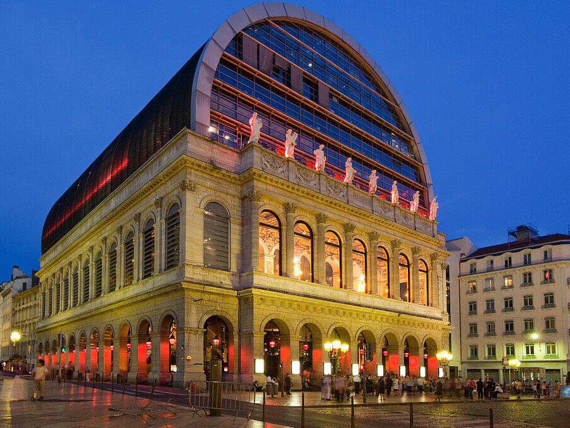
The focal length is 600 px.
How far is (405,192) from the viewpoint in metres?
62.6

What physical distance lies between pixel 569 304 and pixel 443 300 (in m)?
17.6

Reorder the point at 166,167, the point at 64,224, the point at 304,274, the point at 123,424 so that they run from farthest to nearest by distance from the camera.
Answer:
the point at 64,224 > the point at 304,274 > the point at 166,167 > the point at 123,424

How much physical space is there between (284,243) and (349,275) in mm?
7583

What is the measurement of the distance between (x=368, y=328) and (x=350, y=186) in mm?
11886

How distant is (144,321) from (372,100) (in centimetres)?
3283

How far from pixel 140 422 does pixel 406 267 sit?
42886mm

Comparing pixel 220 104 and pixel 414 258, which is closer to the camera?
pixel 220 104

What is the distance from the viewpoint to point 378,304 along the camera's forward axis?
50.1 m

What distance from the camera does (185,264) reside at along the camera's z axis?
37.8 meters

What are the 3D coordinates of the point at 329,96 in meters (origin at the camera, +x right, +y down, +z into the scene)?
(4.15, -10.90, 55.36)

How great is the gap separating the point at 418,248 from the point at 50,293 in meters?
45.8

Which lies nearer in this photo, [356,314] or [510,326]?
[356,314]

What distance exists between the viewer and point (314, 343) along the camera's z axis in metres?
44.5

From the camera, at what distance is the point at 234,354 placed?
131 ft

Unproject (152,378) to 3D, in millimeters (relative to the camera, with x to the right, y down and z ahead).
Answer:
(-8831, 11007, 39739)

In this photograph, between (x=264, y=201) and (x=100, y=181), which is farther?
(x=100, y=181)

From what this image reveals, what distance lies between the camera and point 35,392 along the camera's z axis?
83.8 ft

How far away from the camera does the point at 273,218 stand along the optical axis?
146ft

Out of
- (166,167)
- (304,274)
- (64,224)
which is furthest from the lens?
(64,224)

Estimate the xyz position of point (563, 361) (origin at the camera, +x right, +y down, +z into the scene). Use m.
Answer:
(31.14, 16.43, 67.18)

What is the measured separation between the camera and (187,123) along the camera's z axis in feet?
138

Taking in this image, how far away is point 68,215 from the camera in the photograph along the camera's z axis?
6845 centimetres
